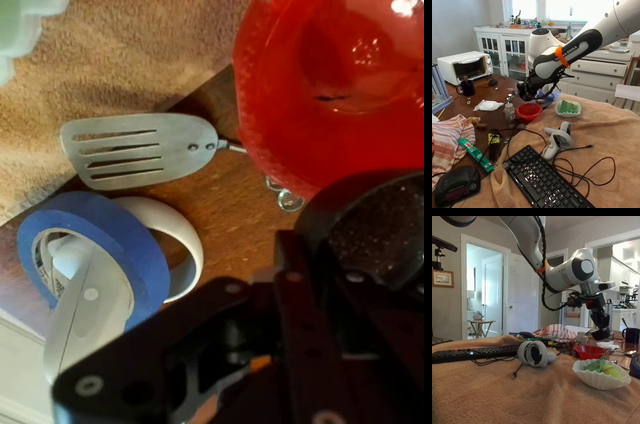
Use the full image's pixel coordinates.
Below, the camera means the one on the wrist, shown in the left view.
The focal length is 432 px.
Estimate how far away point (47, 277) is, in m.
0.309
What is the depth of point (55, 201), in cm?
27.4
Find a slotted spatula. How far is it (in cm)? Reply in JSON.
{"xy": [139, 151], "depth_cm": 25.2}
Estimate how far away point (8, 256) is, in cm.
34.6
